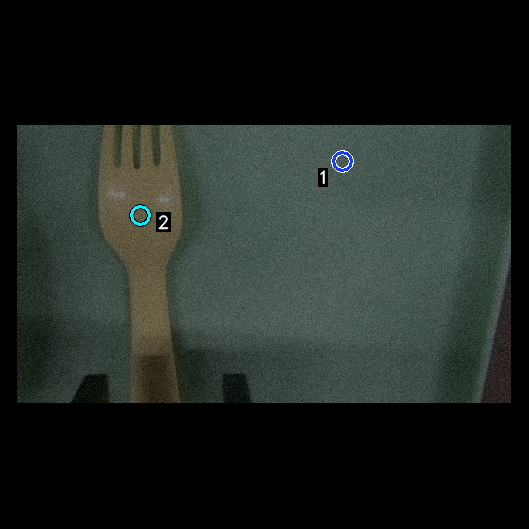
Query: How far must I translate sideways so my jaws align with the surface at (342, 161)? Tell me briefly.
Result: Roughly 57 mm to the right for the surface at (342, 161).
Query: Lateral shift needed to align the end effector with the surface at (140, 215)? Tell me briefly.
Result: Roughly 7 mm to the left.
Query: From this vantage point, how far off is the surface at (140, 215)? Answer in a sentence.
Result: The surface at (140, 215) sits about 161 mm away.
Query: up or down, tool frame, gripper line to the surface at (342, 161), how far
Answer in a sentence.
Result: Moving 77 mm up aligns it.
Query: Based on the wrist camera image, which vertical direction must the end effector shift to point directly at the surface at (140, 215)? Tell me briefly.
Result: In the picture, up.
